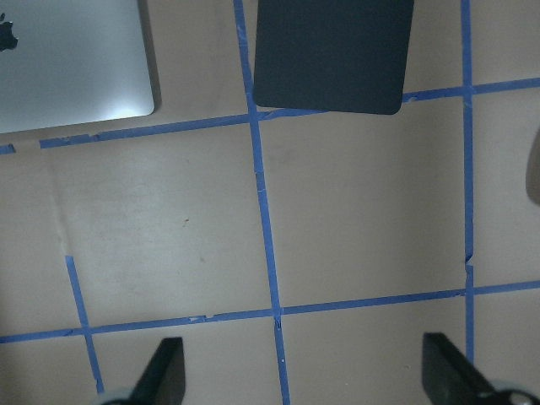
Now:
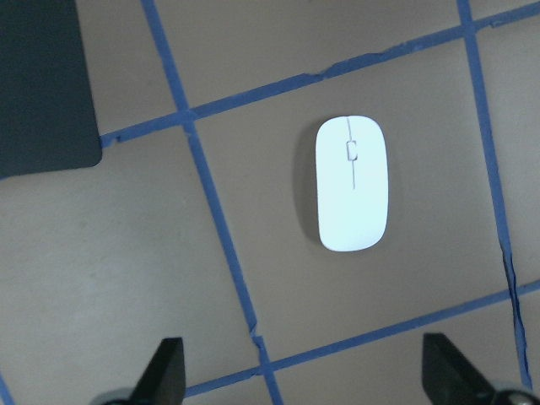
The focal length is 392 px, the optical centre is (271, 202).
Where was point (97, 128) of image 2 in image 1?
[402, 87]
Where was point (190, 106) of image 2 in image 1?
[472, 84]
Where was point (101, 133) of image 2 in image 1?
[403, 92]
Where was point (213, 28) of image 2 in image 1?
[505, 31]
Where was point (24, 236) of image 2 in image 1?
[325, 157]
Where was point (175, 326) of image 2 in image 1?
[412, 245]
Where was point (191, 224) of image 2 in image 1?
[447, 170]
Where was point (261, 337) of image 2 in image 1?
[472, 267]
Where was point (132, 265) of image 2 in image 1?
[395, 193]
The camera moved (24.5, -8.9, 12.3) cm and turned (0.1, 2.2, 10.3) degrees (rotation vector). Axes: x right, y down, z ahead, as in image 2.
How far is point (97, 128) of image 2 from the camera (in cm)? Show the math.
In image 1: (402, 87)
Lens distortion: small
With the camera's turn undone = (402, 87) rotated by (-0.1, -2.2, -10.3) degrees = (363, 69)
Disparity in x = 363 - 97 = 266 px
Pixels from centre = 363 - 271 = 92 px
Depth = (focal length * move right - pixels from centre * move ahead) / disparity = (392 * 24.5 - 92 * 12.3) / 266 = (9604 - 1131.6) / 266 = 8472.4 / 266 = 31.9 cm
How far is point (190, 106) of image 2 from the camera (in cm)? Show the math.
In image 1: (472, 84)
Lens distortion: small
With the camera's turn undone = (472, 84) rotated by (-0.1, -2.2, -10.3) degrees = (430, 55)
Disparity in x = 430 - 190 = 240 px
Pixels from centre = 430 - 271 = 159 px
Depth = (focal length * move right - pixels from centre * move ahead) / disparity = (392 * 24.5 - 159 * 12.3) / 240 = (9604 - 1955.7) / 240 = 7648.3 / 240 = 31.9 cm
